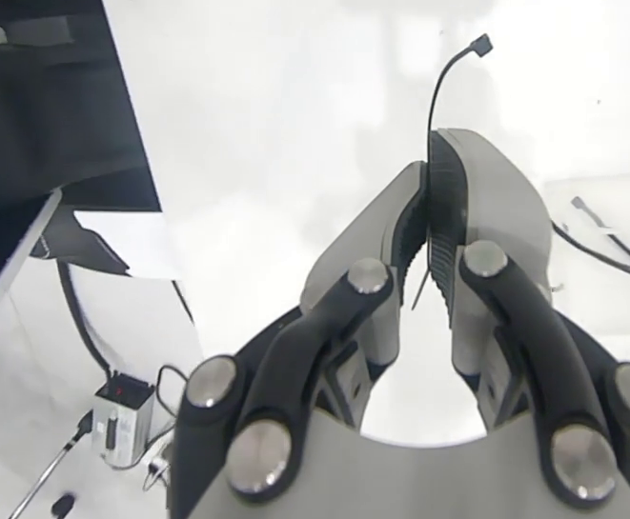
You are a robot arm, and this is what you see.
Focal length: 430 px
1. what depth is the point at 530,108 at
162mm
2. For the point at 93,325 and the point at 53,454, which is farther from the camera?
the point at 53,454
3. Between the point at 530,108 and the point at 93,325, what's the distance?
1492mm
4. Which has the lower depth value, the point at 133,281 or the point at 85,125?
the point at 85,125
5. Please tell me the depth of the point at 207,382 as seen from the camera.
84mm
6. Report the depth value at the point at 486,373.
89mm
7. The point at 133,281 from the point at 486,373, distance?
1334mm
